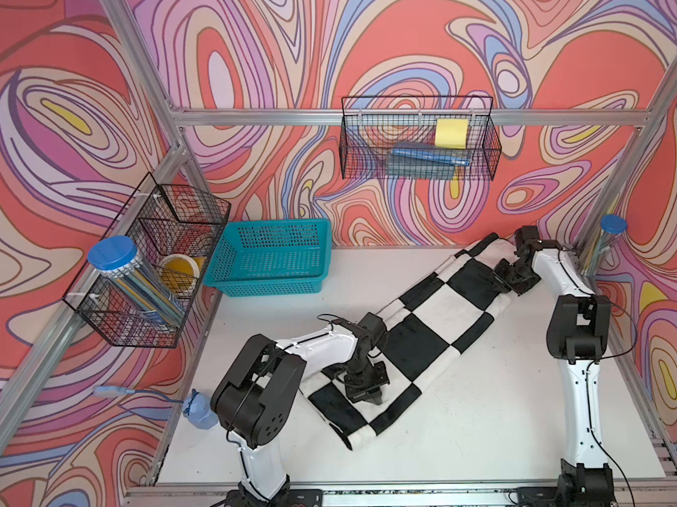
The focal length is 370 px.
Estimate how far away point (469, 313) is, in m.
1.043
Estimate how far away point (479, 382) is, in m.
0.926
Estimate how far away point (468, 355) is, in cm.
97.4
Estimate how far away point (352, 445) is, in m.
0.795
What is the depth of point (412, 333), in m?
1.015
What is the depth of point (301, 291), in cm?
107.8
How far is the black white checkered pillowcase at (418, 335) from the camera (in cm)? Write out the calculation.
True size ≈ 23.0 cm
Edges: (393, 304), (442, 366)
Size in pixels = √((442 - 393)² + (366 - 304)²) = 79 px
Depth = focal length · true size / size in pixels = 370 · 23.0 / 79 = 107.7 cm
